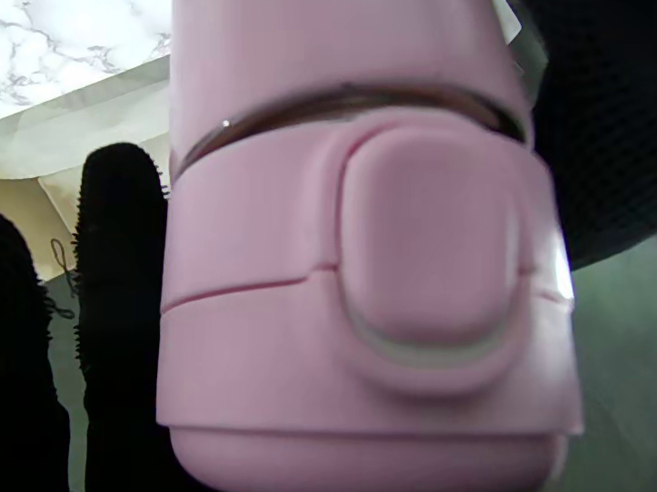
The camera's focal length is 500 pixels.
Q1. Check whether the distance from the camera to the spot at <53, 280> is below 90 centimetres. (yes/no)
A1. Yes

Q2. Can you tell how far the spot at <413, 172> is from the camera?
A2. 6.5 centimetres

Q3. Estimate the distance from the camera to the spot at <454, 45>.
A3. 7.6 centimetres

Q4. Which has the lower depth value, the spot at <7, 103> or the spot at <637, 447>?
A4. The spot at <7, 103>

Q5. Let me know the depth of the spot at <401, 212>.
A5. 6.4 centimetres

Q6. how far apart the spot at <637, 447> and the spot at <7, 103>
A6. 105.9 centimetres

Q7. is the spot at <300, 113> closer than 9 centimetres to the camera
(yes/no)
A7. Yes

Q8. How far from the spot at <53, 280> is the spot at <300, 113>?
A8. 53.7 centimetres

